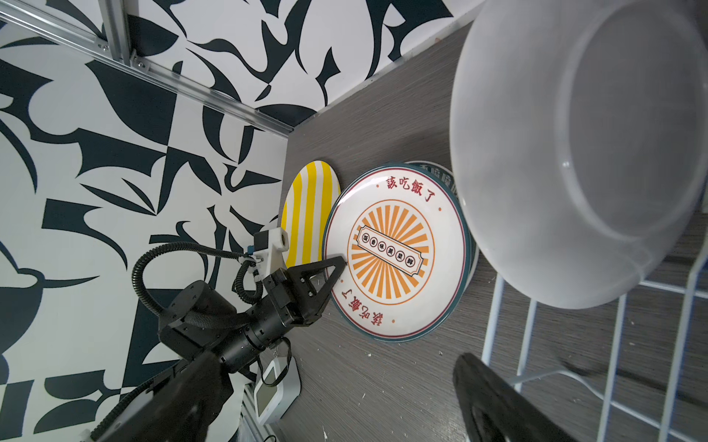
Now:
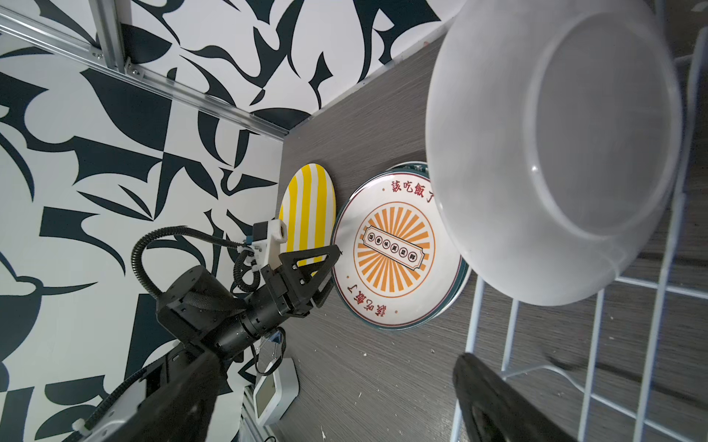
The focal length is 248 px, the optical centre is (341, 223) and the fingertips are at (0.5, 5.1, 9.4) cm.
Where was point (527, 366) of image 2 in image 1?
[541, 371]
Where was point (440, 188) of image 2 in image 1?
[463, 185]
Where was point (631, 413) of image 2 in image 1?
[653, 422]
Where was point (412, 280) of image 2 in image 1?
[410, 287]
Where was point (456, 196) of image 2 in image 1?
[479, 193]
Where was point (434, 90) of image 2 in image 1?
[459, 84]
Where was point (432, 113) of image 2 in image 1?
[456, 107]
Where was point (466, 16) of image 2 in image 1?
[489, 9]
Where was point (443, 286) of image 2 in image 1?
[443, 295]
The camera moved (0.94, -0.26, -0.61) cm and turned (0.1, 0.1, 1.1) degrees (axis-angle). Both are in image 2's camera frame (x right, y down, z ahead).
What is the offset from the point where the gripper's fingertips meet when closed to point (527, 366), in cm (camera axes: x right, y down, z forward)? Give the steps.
In image 1: (541, 371)
Lens distortion: small
With the camera's turn undone = (541, 371) rotated by (-0.1, -0.1, -1.1) degrees = (543, 368)
Parallax in x = 543 - 527 = 16 px
Pixels from centre = 543 - 341 = 202 px
Depth = (focal length · move right - pixels from centre · move ahead) / parallax = (248 · 0.94 - 202 · (-0.61)) / 16 = (233.12 - (-123.22)) / 16 = 356.34 / 16 = 22.3 cm
Right of the camera ≈ 16.8 cm
Down from the camera ≈ 12.1 cm
Offset = (right, down, depth) - fingertips = (16.8, 12.1, 22.3) - (0.5, 5.1, 9.4) = (16.3, 7.0, 12.9) cm
Between the fingers? no
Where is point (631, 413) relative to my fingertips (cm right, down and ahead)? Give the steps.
In image 1: (653, 422)
Lens distortion: small
With the camera's turn undone = (653, 422) rotated by (-0.1, -0.1, -1.1) degrees = (656, 416)
Parallax in x = 656 - 631 = 25 px
Pixels from centre = 656 - 341 = 315 px
Depth = (focal length · move right - pixels from centre · move ahead) / parallax = (248 · 0.94 - 315 · (-0.61)) / 25 = (233.12 - (-192.15)) / 25 = 425.27 / 25 = 17.0 cm
Right of the camera ≈ 20.0 cm
Down from the camera ≈ 12.2 cm
Offset = (right, down, depth) - fingertips = (20.0, 12.2, 17.0) - (0.5, 5.1, 9.4) = (19.5, 7.1, 7.6) cm
Between the fingers? no
